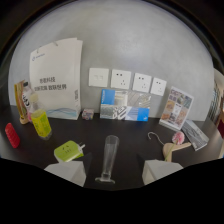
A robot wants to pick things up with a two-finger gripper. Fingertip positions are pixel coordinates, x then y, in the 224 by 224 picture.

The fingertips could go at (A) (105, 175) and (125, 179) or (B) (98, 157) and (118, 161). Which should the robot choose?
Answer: B

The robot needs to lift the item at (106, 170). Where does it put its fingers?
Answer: [[99, 159], [117, 162]]

